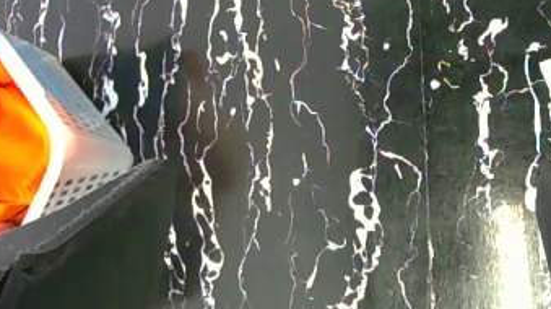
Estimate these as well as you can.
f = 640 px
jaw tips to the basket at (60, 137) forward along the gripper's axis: 0.212 m
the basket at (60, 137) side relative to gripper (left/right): Left
